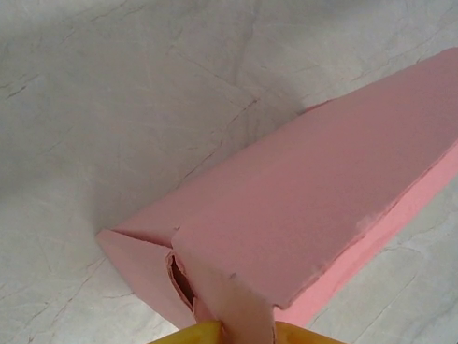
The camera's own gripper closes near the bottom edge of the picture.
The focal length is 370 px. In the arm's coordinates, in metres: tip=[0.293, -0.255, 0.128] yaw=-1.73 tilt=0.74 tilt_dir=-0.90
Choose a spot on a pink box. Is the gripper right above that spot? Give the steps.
Pink box: at (250, 247)
Going straight down, the gripper lands at: (243, 341)
Error right in the picture ≈ -0.008 m
Error up in the picture ≈ 0.025 m
Picture right, in the arm's axes = (cos(yaw), sin(yaw)) = (cos(-1.73), sin(-1.73)) = (-0.159, -0.987)
Picture up, in the arm's axes = (-sin(yaw), cos(yaw)) = (0.987, -0.159)
Move = error right × picture right + error up × picture up = -0.008 × (-0.159, -0.987) + 0.025 × (0.987, -0.159) = (0.026, 0.004) m
New position = tip + move = (0.293, -0.255) + (0.026, 0.004) = (0.319, -0.251) m
Distance to move = √(0.026² + 0.004²) = 0.026 m
Lined up (within 0.02 m)? 0.026 ≥ 0.02, so no
